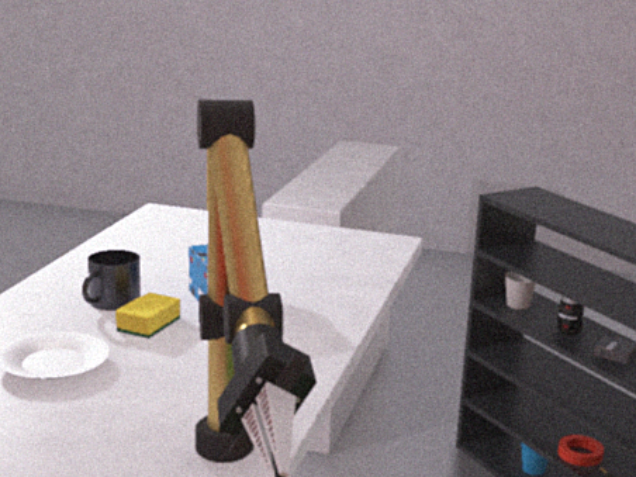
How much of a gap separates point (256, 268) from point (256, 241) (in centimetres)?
3.0

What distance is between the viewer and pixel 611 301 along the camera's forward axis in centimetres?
228.8

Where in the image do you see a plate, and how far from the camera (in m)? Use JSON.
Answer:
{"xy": [54, 355], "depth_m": 1.451}

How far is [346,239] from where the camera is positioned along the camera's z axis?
2.001 meters

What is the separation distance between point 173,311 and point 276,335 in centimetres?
59.6

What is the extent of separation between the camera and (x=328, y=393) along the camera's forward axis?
137.4 centimetres

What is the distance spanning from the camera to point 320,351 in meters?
1.502

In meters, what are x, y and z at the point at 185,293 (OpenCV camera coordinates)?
(-0.222, 0.092, 1.701)

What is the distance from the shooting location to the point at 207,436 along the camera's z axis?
3.900 feet

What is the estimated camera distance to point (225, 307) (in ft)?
3.578

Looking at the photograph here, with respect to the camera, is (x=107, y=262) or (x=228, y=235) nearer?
(x=228, y=235)

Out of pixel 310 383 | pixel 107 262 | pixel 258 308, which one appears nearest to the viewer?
pixel 310 383

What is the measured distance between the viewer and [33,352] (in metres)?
1.454

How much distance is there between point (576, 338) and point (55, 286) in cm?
131.1

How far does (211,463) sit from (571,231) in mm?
1352

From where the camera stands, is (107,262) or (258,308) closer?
(258,308)

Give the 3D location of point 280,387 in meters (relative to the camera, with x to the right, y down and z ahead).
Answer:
(-0.033, 0.134, 0.905)

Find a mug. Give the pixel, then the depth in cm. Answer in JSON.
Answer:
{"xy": [111, 280], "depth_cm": 160.3}

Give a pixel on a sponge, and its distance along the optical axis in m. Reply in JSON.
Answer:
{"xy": [148, 314], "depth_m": 1.524}

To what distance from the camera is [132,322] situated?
1526 millimetres
